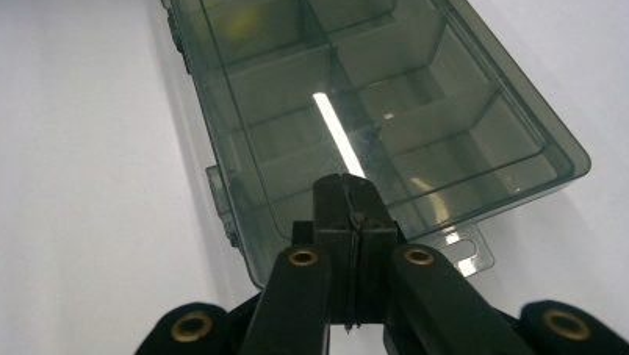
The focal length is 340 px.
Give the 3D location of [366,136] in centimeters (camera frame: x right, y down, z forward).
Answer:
(2.2, -1.7, 14.4)

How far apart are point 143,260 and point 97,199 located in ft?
0.15

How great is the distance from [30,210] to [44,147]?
38 mm

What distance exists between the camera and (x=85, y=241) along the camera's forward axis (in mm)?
172

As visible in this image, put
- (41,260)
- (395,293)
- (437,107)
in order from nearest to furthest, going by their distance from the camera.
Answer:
1. (395,293)
2. (437,107)
3. (41,260)

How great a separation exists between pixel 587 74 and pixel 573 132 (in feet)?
0.14

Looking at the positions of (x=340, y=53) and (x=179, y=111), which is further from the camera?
(x=179, y=111)

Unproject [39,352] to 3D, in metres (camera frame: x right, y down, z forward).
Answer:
(-0.125, 0.080, 0.152)

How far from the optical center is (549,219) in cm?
16.7

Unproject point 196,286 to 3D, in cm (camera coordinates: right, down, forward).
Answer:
(-5.6, 5.2, 16.1)

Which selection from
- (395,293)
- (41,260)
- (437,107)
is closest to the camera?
(395,293)

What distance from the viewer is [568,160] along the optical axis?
5.10 inches

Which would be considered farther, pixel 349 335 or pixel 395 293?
pixel 349 335

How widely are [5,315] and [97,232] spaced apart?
0.05 meters

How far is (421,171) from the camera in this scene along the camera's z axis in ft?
0.58

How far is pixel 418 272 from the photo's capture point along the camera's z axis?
6.5cm

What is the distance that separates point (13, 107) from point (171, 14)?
118 millimetres

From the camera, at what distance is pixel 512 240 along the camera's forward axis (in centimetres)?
16.4

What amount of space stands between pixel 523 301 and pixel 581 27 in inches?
6.99

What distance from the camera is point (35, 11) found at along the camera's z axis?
0.785 feet

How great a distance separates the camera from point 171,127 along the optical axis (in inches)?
7.76

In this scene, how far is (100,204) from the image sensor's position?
179mm

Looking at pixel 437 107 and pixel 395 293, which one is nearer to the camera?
pixel 395 293
